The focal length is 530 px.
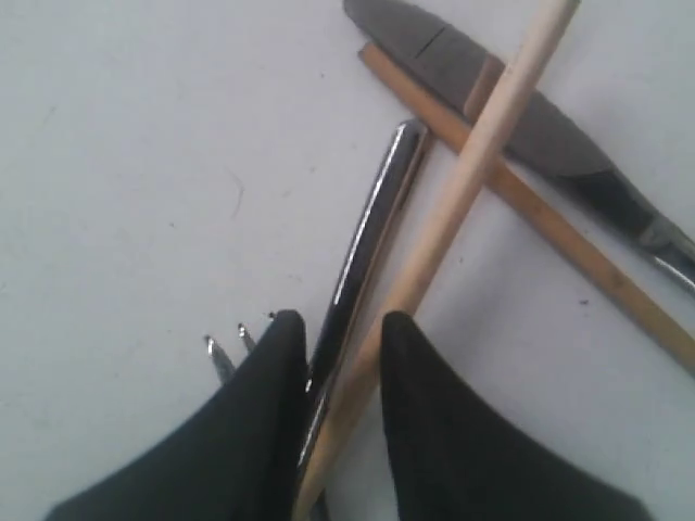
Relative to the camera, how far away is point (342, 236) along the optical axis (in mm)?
148

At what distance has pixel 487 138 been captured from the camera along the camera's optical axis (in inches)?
5.25

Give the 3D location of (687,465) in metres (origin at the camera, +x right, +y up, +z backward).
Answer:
(0.098, -0.066, -0.155)

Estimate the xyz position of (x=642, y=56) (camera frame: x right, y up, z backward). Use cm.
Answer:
(8.2, 5.0, -15.0)

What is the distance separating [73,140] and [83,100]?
1.1 centimetres

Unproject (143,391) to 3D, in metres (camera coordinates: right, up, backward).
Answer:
(-0.055, -0.042, -0.147)

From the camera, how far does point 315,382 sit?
0.469 ft

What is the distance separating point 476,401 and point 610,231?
92 millimetres

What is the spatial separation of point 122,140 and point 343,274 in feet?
0.228

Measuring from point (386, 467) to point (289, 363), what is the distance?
0.195 feet

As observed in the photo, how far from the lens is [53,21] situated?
0.145 meters

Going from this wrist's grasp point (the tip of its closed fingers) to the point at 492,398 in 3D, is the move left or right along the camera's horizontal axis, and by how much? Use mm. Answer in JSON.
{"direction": "right", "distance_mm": 41}

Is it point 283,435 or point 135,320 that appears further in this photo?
point 135,320

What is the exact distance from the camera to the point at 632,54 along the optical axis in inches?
5.88

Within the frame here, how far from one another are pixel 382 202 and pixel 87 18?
93 millimetres

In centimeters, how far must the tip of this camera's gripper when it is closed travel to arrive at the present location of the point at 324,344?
2.5

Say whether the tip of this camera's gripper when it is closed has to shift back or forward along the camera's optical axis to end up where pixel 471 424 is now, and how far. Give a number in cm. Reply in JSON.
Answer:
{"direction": "back", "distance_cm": 4.5}

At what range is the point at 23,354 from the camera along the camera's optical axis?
0.145m

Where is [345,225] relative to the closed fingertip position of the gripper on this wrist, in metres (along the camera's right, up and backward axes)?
(0.000, 0.035, -0.027)

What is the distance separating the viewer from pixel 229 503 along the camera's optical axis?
0.237 ft

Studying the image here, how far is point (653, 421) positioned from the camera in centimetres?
15.4

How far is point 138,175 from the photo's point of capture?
14.5 centimetres

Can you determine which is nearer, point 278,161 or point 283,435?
point 283,435

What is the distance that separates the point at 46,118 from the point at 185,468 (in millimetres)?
111
